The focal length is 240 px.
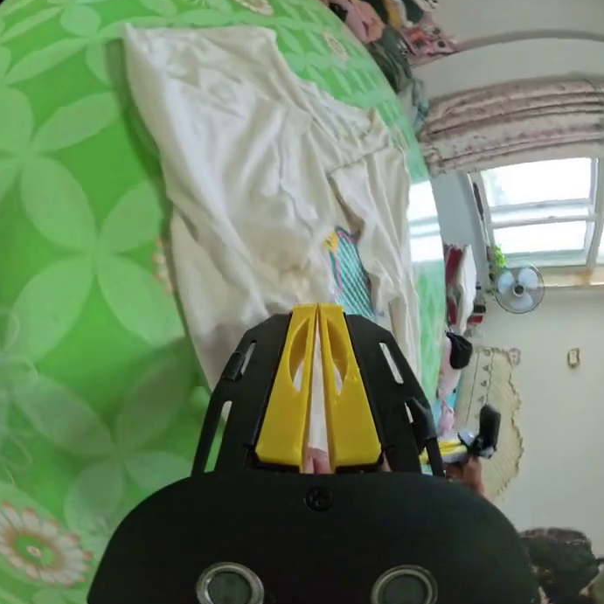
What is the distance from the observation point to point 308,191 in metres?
0.217

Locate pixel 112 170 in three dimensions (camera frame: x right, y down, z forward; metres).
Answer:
(-0.110, -0.077, 0.105)

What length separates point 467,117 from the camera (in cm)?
102.8

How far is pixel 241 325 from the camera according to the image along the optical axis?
0.162 m

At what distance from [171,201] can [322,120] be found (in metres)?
0.210

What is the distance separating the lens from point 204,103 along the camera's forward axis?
0.142 m

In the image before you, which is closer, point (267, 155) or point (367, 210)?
point (267, 155)

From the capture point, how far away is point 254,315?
16.9cm

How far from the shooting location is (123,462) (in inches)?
3.90

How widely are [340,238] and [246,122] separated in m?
0.145

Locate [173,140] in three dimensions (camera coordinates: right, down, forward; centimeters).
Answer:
(-8.2, -10.3, 12.4)

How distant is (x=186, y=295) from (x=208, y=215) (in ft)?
0.170

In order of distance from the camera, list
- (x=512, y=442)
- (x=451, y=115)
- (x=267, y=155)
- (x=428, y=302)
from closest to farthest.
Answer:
(x=267, y=155), (x=428, y=302), (x=451, y=115), (x=512, y=442)

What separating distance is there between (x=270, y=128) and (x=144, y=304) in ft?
0.585

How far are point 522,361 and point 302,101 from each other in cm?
309.5

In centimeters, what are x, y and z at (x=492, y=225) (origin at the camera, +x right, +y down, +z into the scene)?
(190.4, -79.3, 194.3)

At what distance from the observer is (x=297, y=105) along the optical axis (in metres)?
0.215

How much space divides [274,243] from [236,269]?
0.139 feet

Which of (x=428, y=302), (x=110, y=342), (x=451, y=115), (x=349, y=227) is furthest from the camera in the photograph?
(x=451, y=115)

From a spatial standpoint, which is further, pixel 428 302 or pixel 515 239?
pixel 515 239

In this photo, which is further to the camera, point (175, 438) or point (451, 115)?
point (451, 115)

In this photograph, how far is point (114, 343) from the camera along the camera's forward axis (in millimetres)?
107

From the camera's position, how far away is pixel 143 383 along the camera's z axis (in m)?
0.116
